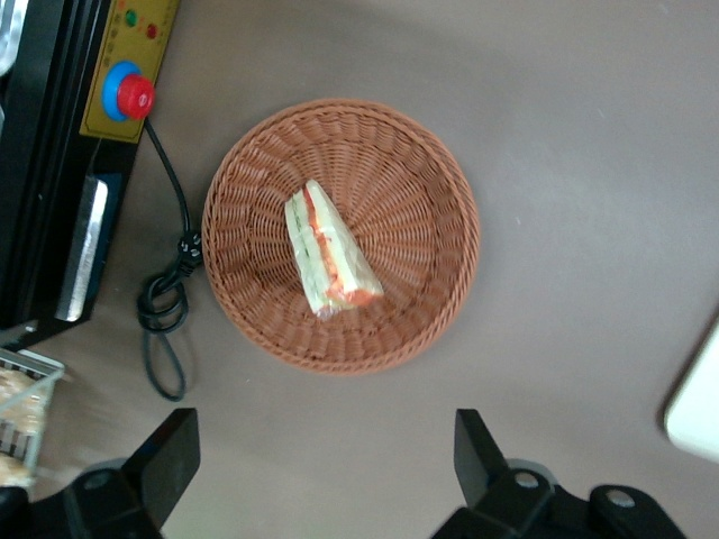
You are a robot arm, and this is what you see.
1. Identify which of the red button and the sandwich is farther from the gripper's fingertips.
The red button
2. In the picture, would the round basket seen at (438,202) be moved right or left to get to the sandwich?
Left
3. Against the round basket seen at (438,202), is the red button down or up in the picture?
Up
